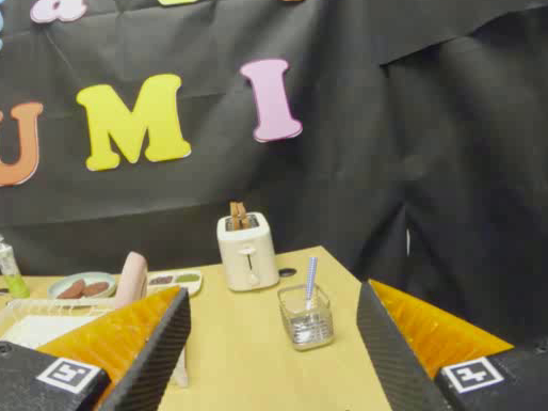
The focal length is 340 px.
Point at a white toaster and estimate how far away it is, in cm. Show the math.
Position in the image: (247, 243)
Endpoints: (220, 256), (272, 246)
Size in pixels = sqrt((272 - 220)^2 + (256 - 246)^2) = 53 px
Real size ≈ 12.2 cm
Depth = focal length * real size / size in pixels = 340 * 12.2 / 53 = 78.3 cm
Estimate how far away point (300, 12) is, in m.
1.15
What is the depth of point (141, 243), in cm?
102.0
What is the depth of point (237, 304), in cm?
66.7
